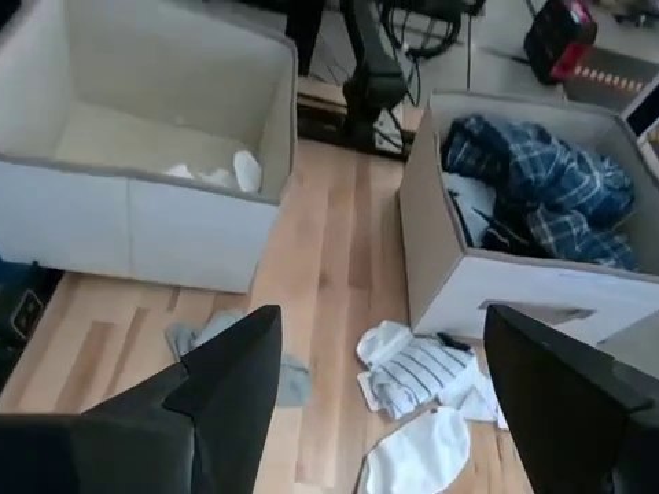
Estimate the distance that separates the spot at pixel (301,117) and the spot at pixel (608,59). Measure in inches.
The distance is about 121 in.

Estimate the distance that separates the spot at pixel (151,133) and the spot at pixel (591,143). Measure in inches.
The distance is about 26 in.

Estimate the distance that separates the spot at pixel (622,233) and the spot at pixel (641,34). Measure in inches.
The distance is about 147 in.

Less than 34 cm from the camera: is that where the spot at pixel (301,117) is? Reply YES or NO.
NO.

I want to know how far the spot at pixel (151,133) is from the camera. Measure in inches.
Its depth is about 27 in.

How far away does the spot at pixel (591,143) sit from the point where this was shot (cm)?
Depth: 67 cm.

